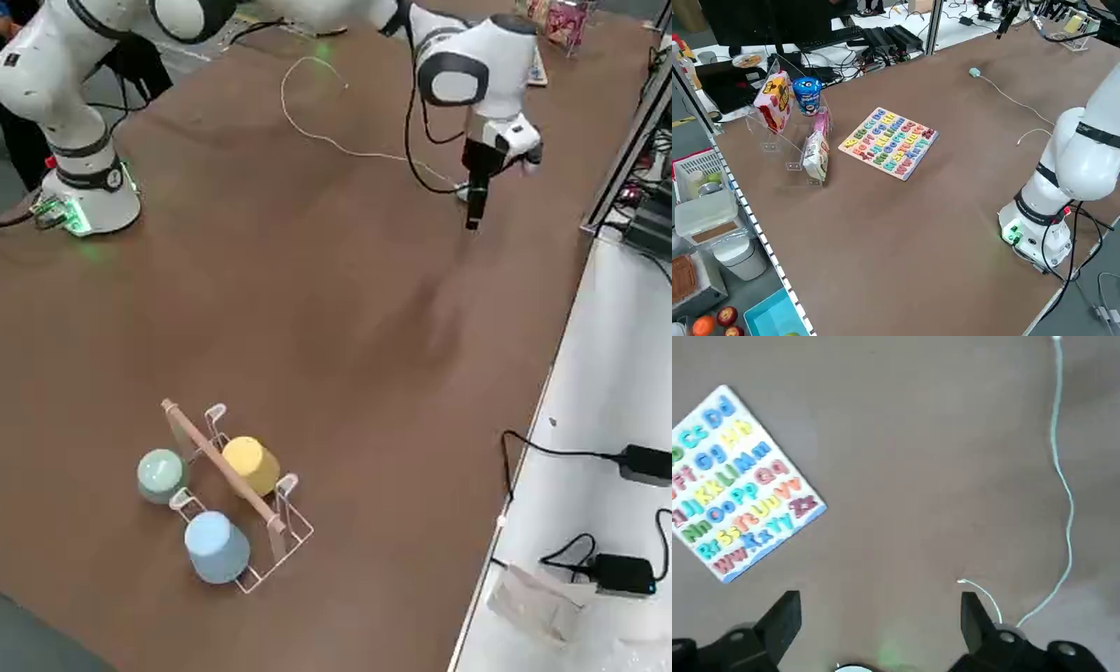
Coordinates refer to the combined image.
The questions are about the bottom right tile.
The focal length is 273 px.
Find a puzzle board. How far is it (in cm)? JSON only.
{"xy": [738, 483], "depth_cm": 54.9}
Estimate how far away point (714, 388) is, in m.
0.505
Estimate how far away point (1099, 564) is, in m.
0.608
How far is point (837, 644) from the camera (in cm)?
65.5
